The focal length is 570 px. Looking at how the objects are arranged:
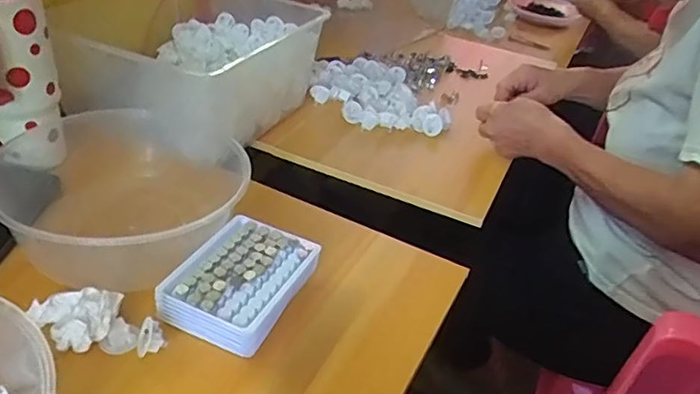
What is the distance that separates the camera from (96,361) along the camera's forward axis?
1.519 ft

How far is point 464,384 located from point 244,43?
746 millimetres

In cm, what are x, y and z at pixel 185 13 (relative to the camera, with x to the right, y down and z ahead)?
(-27.7, -30.9, 95.5)

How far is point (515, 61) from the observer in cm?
124.7

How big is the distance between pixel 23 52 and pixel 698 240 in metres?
0.726

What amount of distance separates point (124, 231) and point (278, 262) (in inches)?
7.57

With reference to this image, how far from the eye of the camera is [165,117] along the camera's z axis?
0.689m

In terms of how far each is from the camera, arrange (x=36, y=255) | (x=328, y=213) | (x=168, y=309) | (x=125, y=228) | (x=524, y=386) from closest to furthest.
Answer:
(x=168, y=309)
(x=36, y=255)
(x=125, y=228)
(x=328, y=213)
(x=524, y=386)

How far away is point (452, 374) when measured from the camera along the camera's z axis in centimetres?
109.3

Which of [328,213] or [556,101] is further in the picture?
[556,101]

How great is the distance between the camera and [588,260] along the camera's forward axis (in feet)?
2.432

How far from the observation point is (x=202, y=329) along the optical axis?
484 millimetres

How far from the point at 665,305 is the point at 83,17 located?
94.9 cm

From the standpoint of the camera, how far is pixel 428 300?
0.595 metres

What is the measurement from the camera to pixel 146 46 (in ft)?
3.152

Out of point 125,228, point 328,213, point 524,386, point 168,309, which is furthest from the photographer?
point 524,386

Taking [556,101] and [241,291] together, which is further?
[556,101]

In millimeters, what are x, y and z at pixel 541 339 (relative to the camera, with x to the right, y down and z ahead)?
(281, 209, 830)

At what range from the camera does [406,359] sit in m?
0.521

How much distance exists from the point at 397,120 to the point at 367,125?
0.152ft

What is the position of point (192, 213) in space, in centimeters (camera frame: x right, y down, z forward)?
(-17.6, 1.8, 63.4)

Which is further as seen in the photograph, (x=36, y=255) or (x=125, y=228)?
(x=125, y=228)
